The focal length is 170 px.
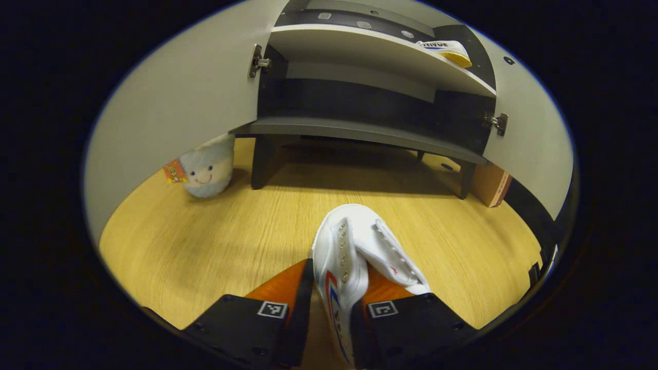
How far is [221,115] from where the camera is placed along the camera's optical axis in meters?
0.131

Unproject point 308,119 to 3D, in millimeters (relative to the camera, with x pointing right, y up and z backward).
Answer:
(-35, 139, -267)

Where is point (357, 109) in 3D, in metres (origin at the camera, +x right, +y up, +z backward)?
(0.089, 0.273, -0.445)

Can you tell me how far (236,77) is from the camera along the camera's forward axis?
0.408 feet

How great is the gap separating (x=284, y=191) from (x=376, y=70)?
0.470 m

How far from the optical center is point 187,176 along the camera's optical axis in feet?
0.621

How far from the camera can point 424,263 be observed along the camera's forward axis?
0.179 m

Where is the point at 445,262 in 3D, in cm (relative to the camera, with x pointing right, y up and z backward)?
(17.9, -12.8, -17.8)

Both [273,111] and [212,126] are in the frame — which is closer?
[212,126]

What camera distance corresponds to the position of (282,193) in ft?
0.920

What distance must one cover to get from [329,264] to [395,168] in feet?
1.247

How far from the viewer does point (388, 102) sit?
16.73 inches

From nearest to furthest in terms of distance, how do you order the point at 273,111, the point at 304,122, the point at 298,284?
the point at 298,284 → the point at 304,122 → the point at 273,111

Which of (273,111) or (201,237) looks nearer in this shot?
(201,237)

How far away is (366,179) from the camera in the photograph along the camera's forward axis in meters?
0.354

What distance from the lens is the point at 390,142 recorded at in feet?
0.792

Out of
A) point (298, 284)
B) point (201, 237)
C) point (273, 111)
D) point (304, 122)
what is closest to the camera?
point (298, 284)

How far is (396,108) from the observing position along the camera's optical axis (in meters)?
0.439

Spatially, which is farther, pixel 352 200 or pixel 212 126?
pixel 352 200

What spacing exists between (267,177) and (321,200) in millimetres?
129

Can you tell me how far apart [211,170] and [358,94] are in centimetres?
44.4

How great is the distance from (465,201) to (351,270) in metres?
0.421

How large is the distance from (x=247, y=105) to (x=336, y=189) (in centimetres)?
22.4
